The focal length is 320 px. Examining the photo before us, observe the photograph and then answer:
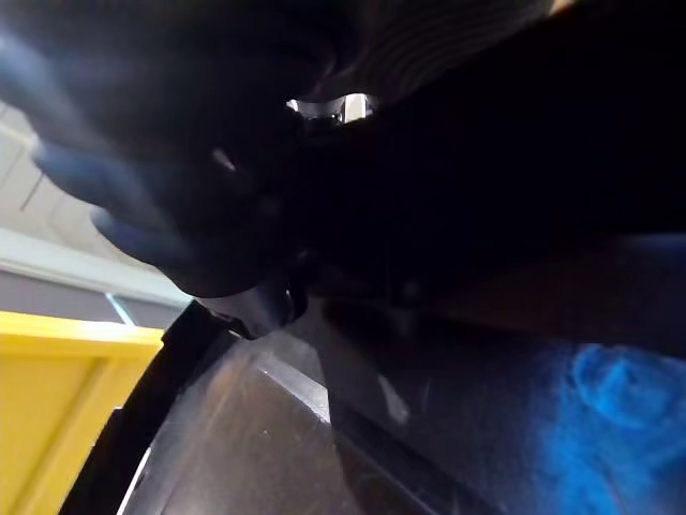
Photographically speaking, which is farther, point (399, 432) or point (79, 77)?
point (399, 432)

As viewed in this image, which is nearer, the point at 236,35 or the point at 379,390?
the point at 236,35

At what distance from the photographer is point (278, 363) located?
0.113 m

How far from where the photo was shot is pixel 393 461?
76 millimetres

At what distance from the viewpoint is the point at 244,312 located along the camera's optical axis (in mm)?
78

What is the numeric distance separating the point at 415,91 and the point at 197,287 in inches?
2.26

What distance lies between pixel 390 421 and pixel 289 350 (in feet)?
0.144

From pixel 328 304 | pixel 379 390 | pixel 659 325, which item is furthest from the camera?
pixel 328 304

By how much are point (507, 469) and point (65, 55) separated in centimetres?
9.2

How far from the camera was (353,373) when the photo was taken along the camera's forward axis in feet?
0.305

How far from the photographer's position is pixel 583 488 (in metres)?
0.058

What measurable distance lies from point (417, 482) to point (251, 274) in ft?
0.191

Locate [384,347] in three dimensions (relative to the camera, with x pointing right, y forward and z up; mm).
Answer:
(14, 89, -22)

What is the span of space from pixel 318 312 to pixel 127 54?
8.5cm

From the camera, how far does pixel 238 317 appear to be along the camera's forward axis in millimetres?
79

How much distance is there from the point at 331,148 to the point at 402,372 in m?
0.057

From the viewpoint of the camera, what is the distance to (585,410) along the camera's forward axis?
0.062 meters

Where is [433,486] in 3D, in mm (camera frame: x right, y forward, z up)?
(21, 69, -47)

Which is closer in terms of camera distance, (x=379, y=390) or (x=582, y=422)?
(x=582, y=422)

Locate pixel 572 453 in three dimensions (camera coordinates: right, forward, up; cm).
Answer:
(4.4, 6.0, -3.4)

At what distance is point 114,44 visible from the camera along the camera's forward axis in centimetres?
3.3

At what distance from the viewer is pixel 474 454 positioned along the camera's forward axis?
68mm

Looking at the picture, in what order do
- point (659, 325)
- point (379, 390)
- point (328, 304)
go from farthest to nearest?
point (328, 304) > point (379, 390) > point (659, 325)
